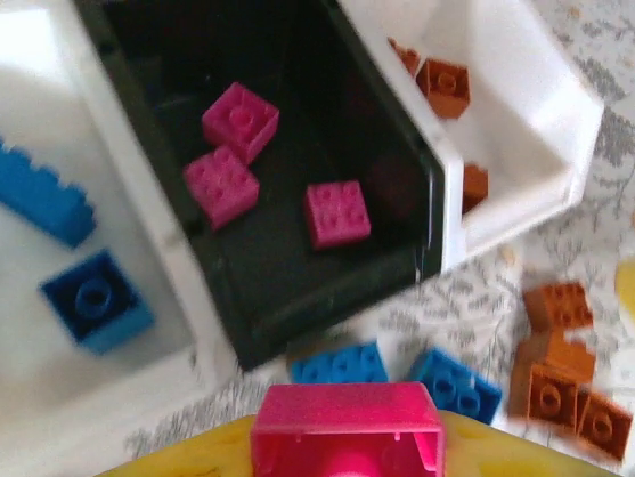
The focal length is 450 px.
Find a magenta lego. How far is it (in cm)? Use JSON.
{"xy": [349, 451], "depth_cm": 7.3}
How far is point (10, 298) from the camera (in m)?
0.22
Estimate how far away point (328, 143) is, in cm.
27.5
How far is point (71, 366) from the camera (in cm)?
21.4
